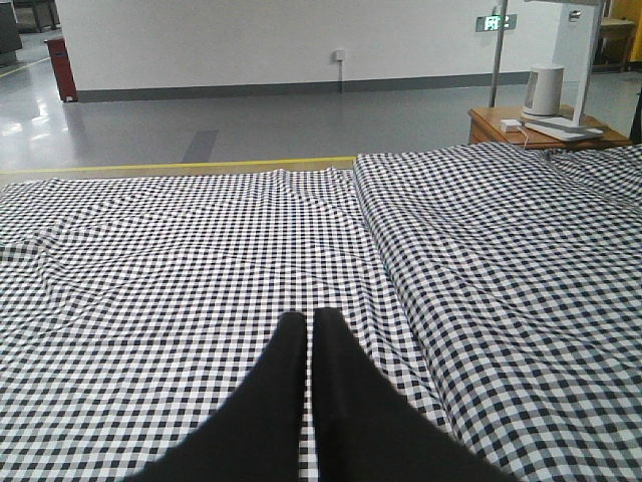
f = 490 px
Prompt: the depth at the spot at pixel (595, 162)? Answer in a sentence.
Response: From where the picture was taken, the spot at pixel (595, 162) is about 1.33m away.

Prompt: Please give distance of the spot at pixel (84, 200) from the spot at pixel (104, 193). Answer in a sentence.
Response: The spot at pixel (84, 200) and the spot at pixel (104, 193) are 0.06m apart.

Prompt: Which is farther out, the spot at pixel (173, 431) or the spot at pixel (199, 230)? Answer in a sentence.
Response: Depth comparison of the spot at pixel (173, 431) and the spot at pixel (199, 230): the farther is the spot at pixel (199, 230).

